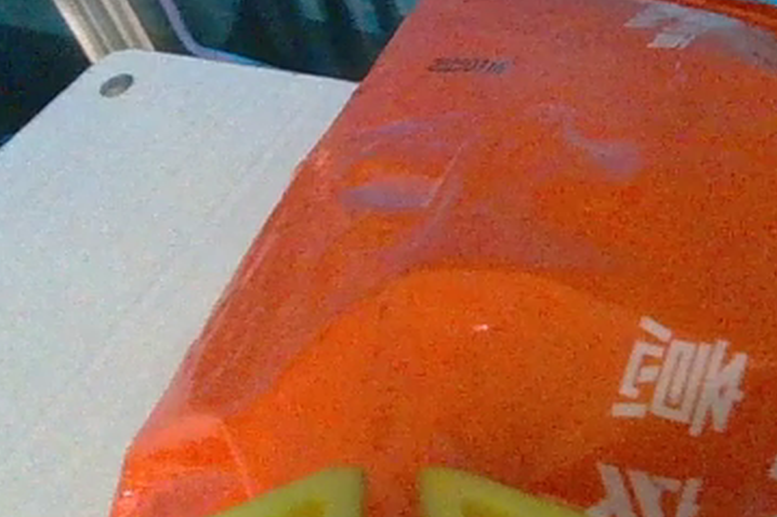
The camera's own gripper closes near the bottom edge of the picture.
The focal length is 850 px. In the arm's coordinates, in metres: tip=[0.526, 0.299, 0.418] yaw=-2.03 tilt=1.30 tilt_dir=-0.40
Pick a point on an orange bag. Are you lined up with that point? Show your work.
Orange bag: pixel (702, 267)
Spot straight below the gripper: (392, 509)
Offset right in the picture ≈ 0.040 m
Offset up in the picture ≈ 0.027 m
Picture right, in the arm's axes = (cos(yaw), sin(yaw)) = (cos(-2.03), sin(-2.03)) = (-0.443, -0.896)
Picture up, in the arm's axes = (-sin(yaw), cos(yaw)) = (0.896, -0.443)
Move = offset right × picture right + offset up × picture up = 0.040 × (-0.443, -0.896) + 0.027 × (0.896, -0.443) = (0.006, -0.048) m
Goal = tip + move = (0.526, 0.299) + (0.006, -0.048) = (0.532, 0.251) m
Distance to move = √(0.006² + (-0.048)²) = 0.048 m
Lined up (within 0.02 m)? 0.048 ≥ 0.02, so no
